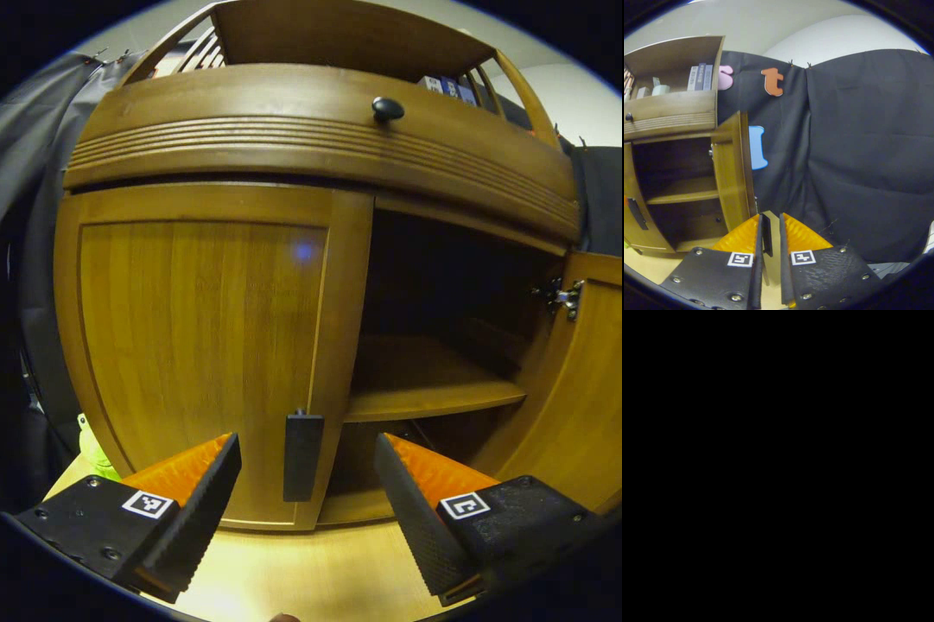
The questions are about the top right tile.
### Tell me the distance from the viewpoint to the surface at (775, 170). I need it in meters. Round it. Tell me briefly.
The distance between the lens and the surface at (775, 170) is 0.80 meters.

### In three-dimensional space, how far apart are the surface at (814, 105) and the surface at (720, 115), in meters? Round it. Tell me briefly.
Taking depth into account, the surface at (814, 105) and the surface at (720, 115) are 0.63 meters apart.

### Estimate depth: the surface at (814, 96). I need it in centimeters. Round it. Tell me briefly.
Along the camera's viewing axis, the surface at (814, 96) is 90 centimeters out.

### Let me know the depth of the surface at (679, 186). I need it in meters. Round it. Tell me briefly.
From the lens, the surface at (679, 186) is about 0.43 meters away.

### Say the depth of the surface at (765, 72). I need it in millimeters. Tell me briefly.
The estimated depth of the surface at (765, 72) from the camera is 896 millimeters.

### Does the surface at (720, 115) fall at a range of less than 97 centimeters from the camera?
yes

